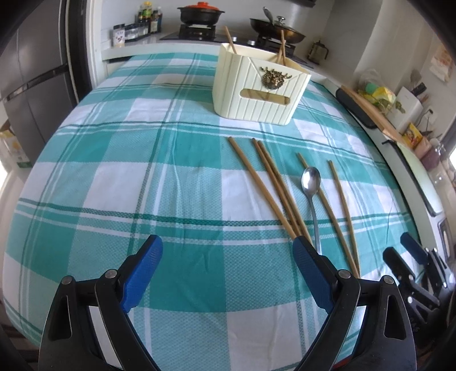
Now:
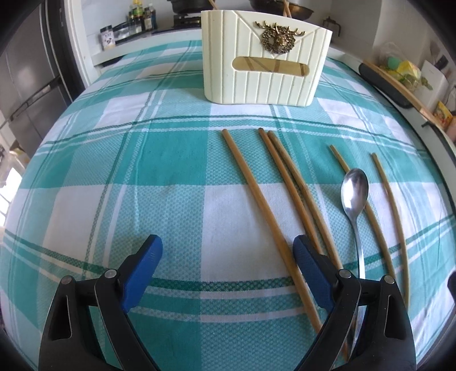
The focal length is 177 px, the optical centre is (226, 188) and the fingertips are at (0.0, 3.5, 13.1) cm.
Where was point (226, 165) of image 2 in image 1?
[233, 159]
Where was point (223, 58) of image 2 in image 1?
[234, 88]
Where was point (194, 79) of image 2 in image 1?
[204, 94]
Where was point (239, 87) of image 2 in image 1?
[241, 108]
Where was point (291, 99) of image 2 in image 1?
[274, 119]
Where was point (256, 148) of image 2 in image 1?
[250, 150]
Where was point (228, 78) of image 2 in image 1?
[235, 101]
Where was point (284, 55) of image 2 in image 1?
[274, 90]
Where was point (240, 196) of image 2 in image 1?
[242, 176]
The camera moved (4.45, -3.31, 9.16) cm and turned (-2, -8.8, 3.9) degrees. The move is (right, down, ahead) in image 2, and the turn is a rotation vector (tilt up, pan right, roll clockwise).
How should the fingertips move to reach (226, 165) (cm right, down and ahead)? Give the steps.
In image 1: (233, 159)
Lens distortion: small
Without the rotation = (233, 159) rotated by (2, 8.8, -3.9) degrees = (258, 151)
Parallax in x = 258 - 226 = 32 px
Pixels from centre = 258 - 226 = 32 px
Depth = (focal length · move right - pixels from centre · move ahead) / parallax = (177 · 4.45 - 32 · 9.16) / 32 = (787.65 - 293.12) / 32 = 494.53 / 32 = 15.5 cm
Right of the camera = (x - centre x) · depth / focal length = (226 - 226) · 15.5 / 177 = 0.0 cm
Down from the camera = (y - centre y) · depth / focal length = (165 - 188) · 15.5 / 177 = -2.0 cm
From the fingertips = (right, down, depth) - fingertips = (0.0, -2.0, 15.5) - (0.0, 3.5, 13.1) = (0.0, -5.5, 2.4) cm
Between the fingers? no
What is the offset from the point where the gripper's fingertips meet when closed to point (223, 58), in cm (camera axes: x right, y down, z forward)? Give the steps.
In image 1: (234, 88)
Lens distortion: noticeable, but triangulation still works here
Without the rotation = (234, 88) rotated by (2, 8.8, -3.9) degrees = (255, 77)
Parallax in x = 255 - 223 = 32 px
Pixels from centre = 255 - 226 = 29 px
Depth = (focal length · move right - pixels from centre · move ahead) / parallax = (177 · 4.45 - 29 · 9.16) / 32 = (787.65 - 265.64) / 32 = 522.01 / 32 = 16.3 cm
Right of the camera ≈ -0.4 cm
Down from the camera ≈ -15.1 cm
From the fingertips = (right, down, depth) - fingertips = (-0.4, -15.1, 16.3) - (0.0, 3.5, 13.1) = (-0.4, -18.6, 3.2) cm
Between the fingers? no
